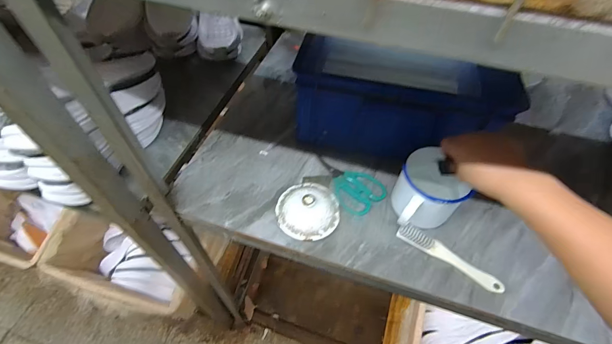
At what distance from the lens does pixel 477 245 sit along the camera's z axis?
48.8 centimetres

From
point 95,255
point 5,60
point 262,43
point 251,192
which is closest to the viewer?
point 5,60

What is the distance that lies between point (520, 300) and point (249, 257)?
3.405 feet

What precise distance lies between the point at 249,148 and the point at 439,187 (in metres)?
0.35

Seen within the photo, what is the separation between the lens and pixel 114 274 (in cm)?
100.2

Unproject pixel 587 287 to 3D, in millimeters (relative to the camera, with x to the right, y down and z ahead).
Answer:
(253, 104, 274)

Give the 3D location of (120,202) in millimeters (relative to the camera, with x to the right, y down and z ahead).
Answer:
(-292, 48, 481)

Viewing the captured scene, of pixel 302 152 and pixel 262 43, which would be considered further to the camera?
pixel 262 43

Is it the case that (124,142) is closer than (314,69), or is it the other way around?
(124,142)

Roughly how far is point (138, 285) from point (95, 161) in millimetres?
791

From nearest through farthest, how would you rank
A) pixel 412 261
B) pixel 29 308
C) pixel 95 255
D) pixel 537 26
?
pixel 537 26 → pixel 412 261 → pixel 95 255 → pixel 29 308

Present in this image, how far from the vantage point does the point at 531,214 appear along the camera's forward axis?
0.31 meters

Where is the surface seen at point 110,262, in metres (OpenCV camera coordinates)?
(-0.663, 0.306, 1.036)

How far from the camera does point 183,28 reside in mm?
759

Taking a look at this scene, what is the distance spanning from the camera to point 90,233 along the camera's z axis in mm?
1084

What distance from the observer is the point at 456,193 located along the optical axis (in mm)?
499

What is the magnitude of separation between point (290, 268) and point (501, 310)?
3.570ft

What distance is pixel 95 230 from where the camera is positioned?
1.10 meters

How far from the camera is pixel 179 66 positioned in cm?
73.9

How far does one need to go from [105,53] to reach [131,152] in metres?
0.35

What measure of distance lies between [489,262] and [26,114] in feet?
2.08

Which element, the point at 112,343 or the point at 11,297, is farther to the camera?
the point at 11,297

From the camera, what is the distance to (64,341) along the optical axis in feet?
4.17
